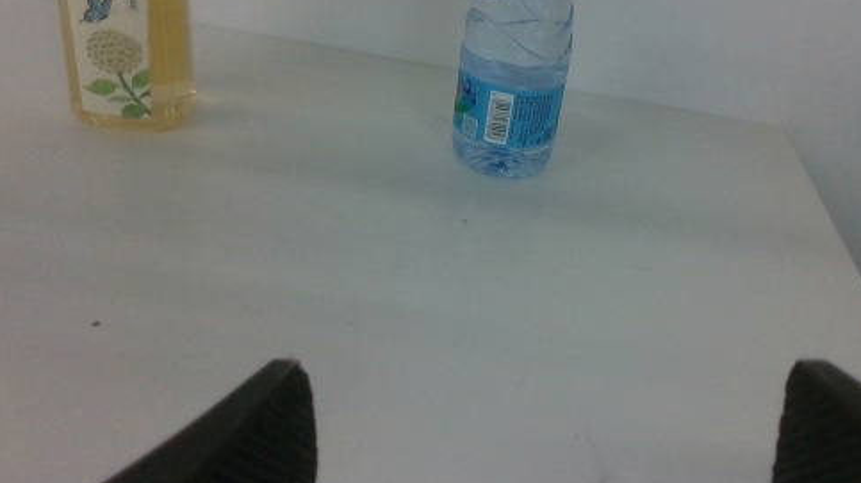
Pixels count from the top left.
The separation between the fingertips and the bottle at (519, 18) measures 35.2cm.
